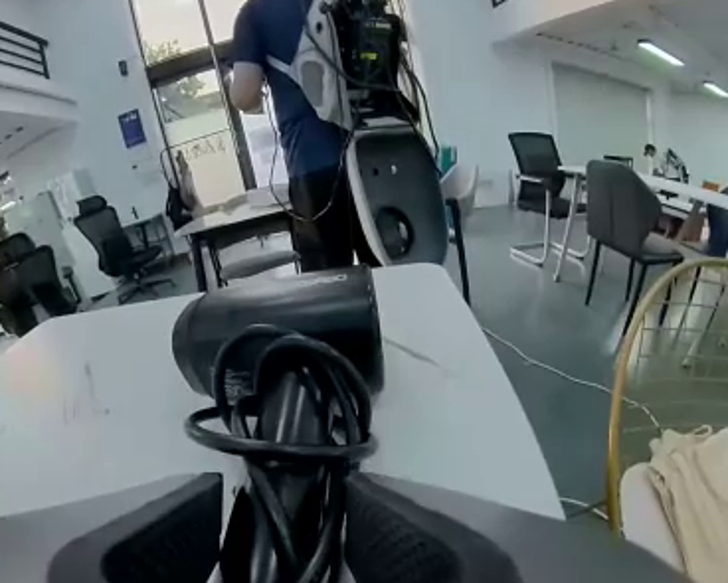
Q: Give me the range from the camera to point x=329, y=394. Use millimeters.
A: 118
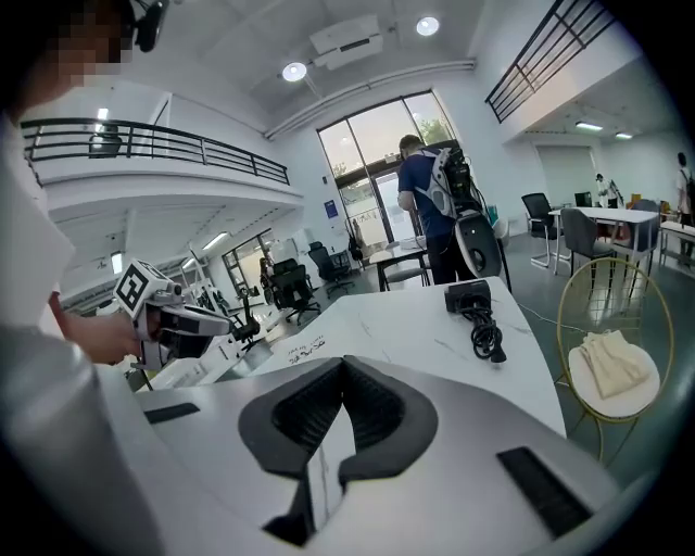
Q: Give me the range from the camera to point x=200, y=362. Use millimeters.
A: 2175
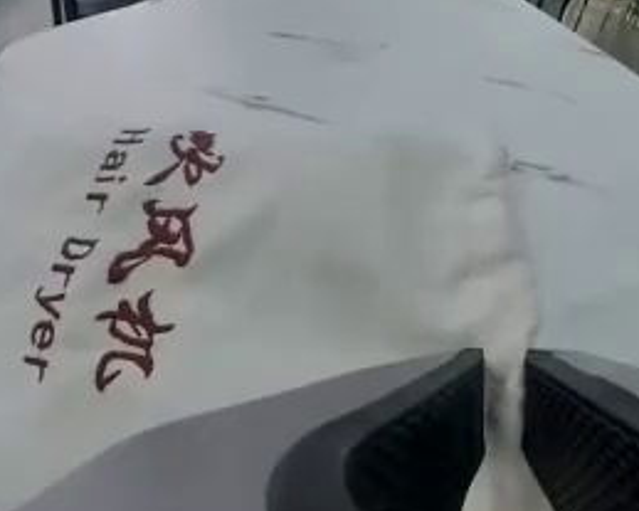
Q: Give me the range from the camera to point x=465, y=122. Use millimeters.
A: 275
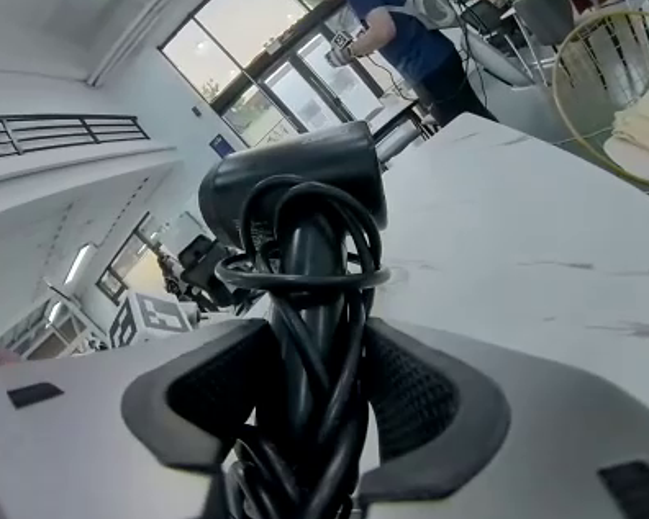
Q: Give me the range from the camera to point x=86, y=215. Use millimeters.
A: 2965
